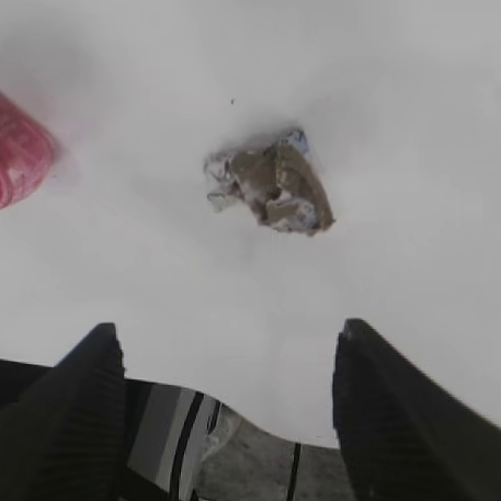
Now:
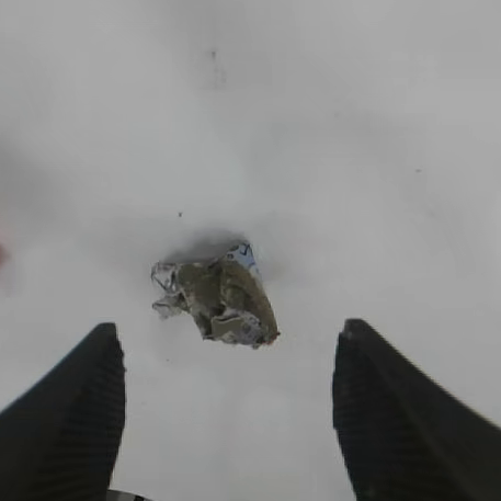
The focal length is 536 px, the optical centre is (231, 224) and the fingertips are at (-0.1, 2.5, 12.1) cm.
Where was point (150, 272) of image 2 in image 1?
[203, 165]
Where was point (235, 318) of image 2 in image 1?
[290, 202]
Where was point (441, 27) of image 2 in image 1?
out of view
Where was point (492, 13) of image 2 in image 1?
out of view
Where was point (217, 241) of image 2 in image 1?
[271, 129]
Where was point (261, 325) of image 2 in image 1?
[316, 211]
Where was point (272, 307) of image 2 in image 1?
[326, 195]
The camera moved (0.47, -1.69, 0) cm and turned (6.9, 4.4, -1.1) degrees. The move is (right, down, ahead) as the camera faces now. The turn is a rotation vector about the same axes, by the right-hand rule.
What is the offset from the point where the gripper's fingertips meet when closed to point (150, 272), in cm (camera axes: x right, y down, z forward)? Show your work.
Same point in image 1: (203, 165)
Lens distortion: small
With the camera's turn undone = (203, 165) rotated by (-6.9, -4.4, 1.1) degrees = (162, 229)
Parallax in y = 229 - 272 = -43 px
Pixels from centre = 229 - 224 = 5 px
Depth = (focal length · move down - pixels from centre · move ahead) / parallax = (536 · (-1.69) - 5 · 0) / (-43) = (-905.84 - 0) / (-43) = -905.84 / (-43) = 21.1 cm
Right of the camera = (x - centre x) · depth / focal length = (150 - 231) · 21.1 / 536 = -3.2 cm
Down from the camera = (y - centre y) · depth / focal length = (272 - 224) · 21.1 / 536 = 1.9 cm
Offset = (right, down, depth) - fingertips = (-3.2, 1.9, 21.1) - (-0.1, 2.5, 12.1) = (-3.1, -0.6, 9.0) cm
Between the fingers? no
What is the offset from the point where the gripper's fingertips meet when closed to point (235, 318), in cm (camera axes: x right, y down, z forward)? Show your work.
Same point in image 1: (290, 202)
Lens distortion: small
With the camera's turn undone = (290, 202) rotated by (-6.9, -4.4, 1.1) degrees = (248, 267)
Parallax in y = 267 - 318 = -51 px
Pixels from centre = 267 - 224 = 43 px
Depth = (focal length · move down - pixels from centre · move ahead) / parallax = (536 · (-1.69) - 43 · 0) / (-51) = (-905.84 - 0) / (-51) = -905.84 / (-51) = 17.8 cm
Right of the camera = (x - centre x) · depth / focal length = (235 - 231) · 17.8 / 536 = 0.1 cm
Down from the camera = (y - centre y) · depth / focal length = (318 - 224) · 17.8 / 536 = 3.1 cm
Offset = (right, down, depth) - fingertips = (0.1, 3.1, 17.8) - (-0.1, 2.5, 12.1) = (0.2, 0.6, 5.7) cm
Between the fingers? no
